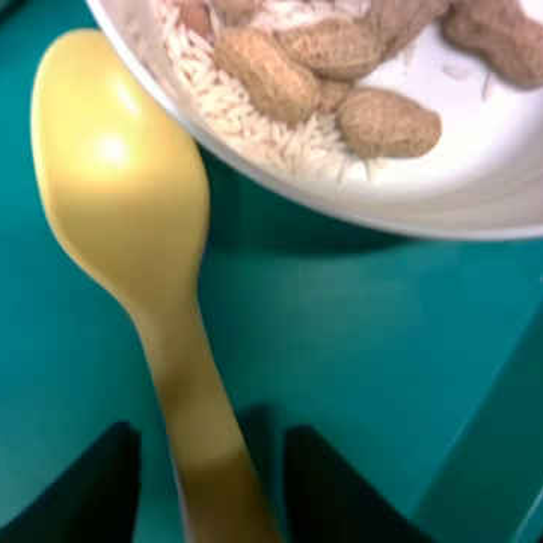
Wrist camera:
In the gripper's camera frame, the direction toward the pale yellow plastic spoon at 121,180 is up.
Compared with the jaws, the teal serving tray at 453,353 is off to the right.
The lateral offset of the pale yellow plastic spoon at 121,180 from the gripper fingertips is 1.8 cm left.
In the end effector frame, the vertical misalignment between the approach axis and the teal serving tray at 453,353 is 0.6 cm up.
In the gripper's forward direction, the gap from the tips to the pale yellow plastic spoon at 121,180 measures 2.7 cm.
